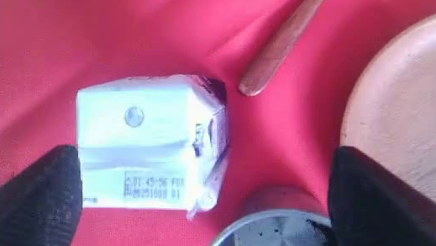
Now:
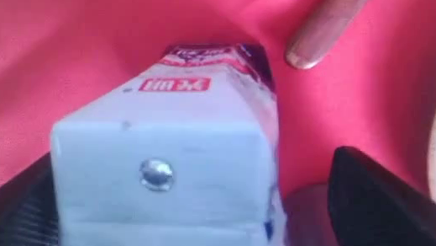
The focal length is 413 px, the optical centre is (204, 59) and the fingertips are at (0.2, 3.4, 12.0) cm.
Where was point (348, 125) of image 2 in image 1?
[284, 136]
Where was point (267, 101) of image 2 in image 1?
[212, 100]
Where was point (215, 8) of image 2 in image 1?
[189, 55]
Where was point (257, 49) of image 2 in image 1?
[217, 81]
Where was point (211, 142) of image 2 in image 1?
[164, 96]
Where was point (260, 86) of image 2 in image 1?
[211, 96]
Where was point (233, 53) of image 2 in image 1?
[195, 76]
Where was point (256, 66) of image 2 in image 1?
[213, 89]
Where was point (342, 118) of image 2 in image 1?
[280, 132]
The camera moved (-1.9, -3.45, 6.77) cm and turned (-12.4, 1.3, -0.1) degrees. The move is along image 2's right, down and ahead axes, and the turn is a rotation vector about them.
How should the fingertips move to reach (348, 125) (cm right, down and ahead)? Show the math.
In image 1: (284, 136)
Lens distortion: small
Without the rotation = (284, 136) rotated by (12.4, -1.3, 0.1) degrees = (273, 46)
Disparity in y = 46 - 125 = -79 px
Pixels from centre = 46 - 59 = -13 px
Depth = (focal length × move down - pixels from centre × move ahead) / disparity = (413 × (-3.45) - (-13) × 6.77) / (-79) = (-1424.85 - (-88.01)) / (-79) = -1336.84 / (-79) = 16.9 cm
Right of the camera = (x - centre x) × depth / focal length = (348 - 204) × 16.9 / 413 = 5.9 cm
Down from the camera = (y - centre y) × depth / focal length = (125 - 59) × 16.9 / 413 = 2.7 cm
From the fingertips = (right, down, depth) - fingertips = (5.9, 2.7, 16.9) - (0.2, 3.4, 12.0) = (5.7, -0.7, 4.9) cm
Between the fingers? no
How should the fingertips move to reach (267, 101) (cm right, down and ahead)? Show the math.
In image 1: (212, 100)
Lens distortion: small
Without the rotation = (212, 100) rotated by (12.4, -1.3, 0.1) degrees = (203, 10)
Disparity in y = 10 - 101 = -91 px
Pixels from centre = 10 - 59 = -49 px
Depth = (focal length × move down - pixels from centre × move ahead) / disparity = (413 × (-3.45) - (-49) × 6.77) / (-91) = (-1424.85 - (-331.73)) / (-91) = -1093.12 / (-91) = 12.0 cm
Right of the camera = (x - centre x) × depth / focal length = (267 - 204) × 12.0 / 413 = 1.8 cm
Down from the camera = (y - centre y) × depth / focal length = (101 - 59) × 12.0 / 413 = 1.2 cm
From the fingertips = (right, down, depth) - fingertips = (1.8, 1.2, 12.0) - (0.2, 3.4, 12.0) = (1.6, -2.2, 0.0) cm
Between the fingers? no
